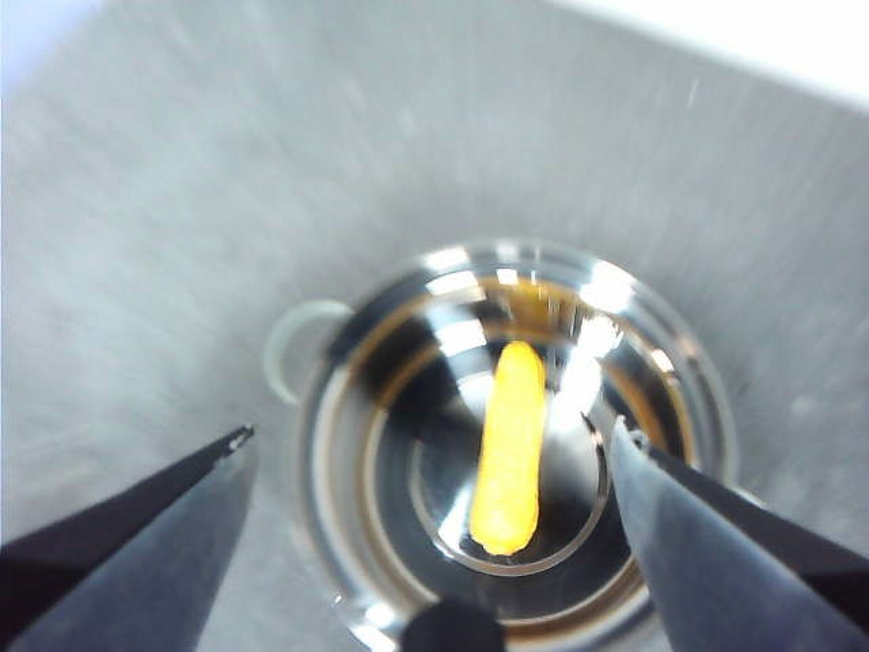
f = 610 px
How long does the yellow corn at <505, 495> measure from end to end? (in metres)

It's about 0.132 m long.

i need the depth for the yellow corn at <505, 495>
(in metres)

Its depth is about 0.364 m.

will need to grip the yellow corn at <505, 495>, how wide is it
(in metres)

0.036 m wide.

